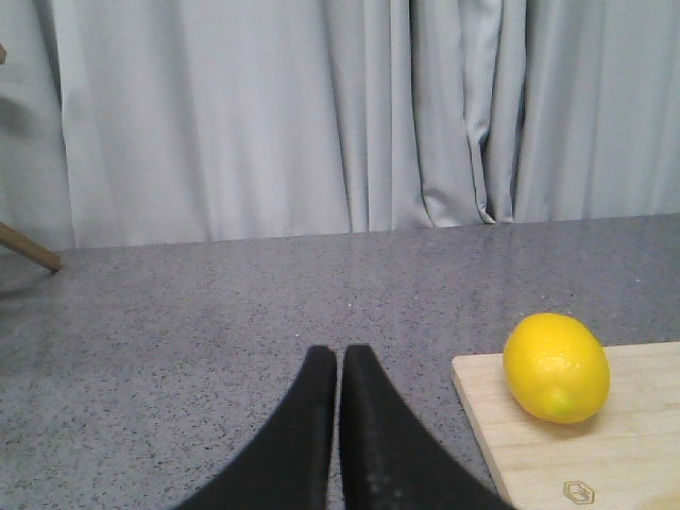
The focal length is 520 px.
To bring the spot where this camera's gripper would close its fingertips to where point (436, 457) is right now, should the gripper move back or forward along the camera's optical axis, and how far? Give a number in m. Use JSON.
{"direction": "back", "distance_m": 0.043}

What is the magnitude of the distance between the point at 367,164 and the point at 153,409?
1.346 ft

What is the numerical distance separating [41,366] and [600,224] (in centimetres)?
68.9

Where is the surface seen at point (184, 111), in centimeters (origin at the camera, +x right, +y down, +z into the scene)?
(-19.7, -15.4, 66.2)

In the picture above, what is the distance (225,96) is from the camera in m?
0.659

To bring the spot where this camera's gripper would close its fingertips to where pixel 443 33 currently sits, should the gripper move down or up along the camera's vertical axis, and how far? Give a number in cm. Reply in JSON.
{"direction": "up", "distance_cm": 26.9}

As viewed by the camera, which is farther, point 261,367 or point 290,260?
point 290,260

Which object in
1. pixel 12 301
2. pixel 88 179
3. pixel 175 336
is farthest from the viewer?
pixel 88 179

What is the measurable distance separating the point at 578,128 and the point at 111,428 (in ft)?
2.181

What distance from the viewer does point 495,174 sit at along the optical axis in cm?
70.7

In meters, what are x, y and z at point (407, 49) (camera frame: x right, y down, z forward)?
(0.081, -0.222, 0.635)

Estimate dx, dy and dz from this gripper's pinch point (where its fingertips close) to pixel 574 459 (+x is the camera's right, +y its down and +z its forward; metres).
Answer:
(0.146, 0.108, 0.213)

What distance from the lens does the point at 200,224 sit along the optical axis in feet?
2.364

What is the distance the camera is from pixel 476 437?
36.5cm

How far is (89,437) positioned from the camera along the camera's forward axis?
15.29 inches

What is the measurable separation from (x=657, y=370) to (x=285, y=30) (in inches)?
20.17

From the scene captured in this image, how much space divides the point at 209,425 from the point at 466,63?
1.630 ft

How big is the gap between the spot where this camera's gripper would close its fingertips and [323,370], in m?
0.019

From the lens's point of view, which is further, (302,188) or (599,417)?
(302,188)

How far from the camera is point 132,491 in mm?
341

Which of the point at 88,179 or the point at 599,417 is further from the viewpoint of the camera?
the point at 88,179

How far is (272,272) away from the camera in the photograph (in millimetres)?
628

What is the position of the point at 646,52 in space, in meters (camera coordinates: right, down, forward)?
(0.404, -0.239, 0.699)

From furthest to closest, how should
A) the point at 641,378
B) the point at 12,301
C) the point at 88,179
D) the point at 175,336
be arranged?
the point at 88,179, the point at 12,301, the point at 175,336, the point at 641,378

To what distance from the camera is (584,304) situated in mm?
536

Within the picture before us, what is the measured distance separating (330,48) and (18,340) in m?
0.471

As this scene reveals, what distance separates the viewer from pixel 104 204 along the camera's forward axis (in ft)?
2.273
